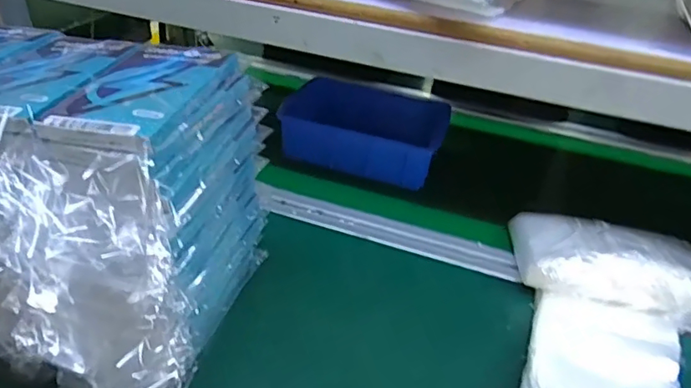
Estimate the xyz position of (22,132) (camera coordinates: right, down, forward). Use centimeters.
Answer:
(-20.3, -3.9, 34.2)

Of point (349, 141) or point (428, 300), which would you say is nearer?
point (428, 300)

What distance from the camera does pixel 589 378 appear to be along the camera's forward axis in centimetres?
43.4

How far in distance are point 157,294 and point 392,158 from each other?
1.192 ft

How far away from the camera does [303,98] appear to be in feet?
2.349

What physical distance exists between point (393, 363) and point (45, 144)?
1.066 feet

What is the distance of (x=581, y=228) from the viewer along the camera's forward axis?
554mm

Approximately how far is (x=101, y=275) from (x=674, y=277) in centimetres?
47.4

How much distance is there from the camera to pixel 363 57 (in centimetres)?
51.3

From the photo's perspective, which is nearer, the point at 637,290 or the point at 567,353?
the point at 567,353

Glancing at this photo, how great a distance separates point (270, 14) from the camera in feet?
1.681

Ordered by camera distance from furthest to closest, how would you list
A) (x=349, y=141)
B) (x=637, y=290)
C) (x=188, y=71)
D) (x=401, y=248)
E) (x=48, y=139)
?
1. (x=349, y=141)
2. (x=401, y=248)
3. (x=637, y=290)
4. (x=188, y=71)
5. (x=48, y=139)

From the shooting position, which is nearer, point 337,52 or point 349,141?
point 337,52

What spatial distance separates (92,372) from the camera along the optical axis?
350mm

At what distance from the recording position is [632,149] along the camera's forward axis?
80.4 centimetres

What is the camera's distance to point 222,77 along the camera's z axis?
15.15 inches

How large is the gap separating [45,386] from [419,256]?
0.344m

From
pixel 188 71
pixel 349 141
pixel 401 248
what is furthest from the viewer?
pixel 349 141

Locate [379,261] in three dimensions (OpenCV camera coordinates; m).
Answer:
(0.035, 0.069, 0.555)

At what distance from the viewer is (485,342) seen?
479 millimetres

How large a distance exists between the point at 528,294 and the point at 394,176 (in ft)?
0.695

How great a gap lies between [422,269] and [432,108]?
0.771 ft

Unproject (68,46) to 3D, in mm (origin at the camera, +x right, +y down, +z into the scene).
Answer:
(-225, -120, 440)
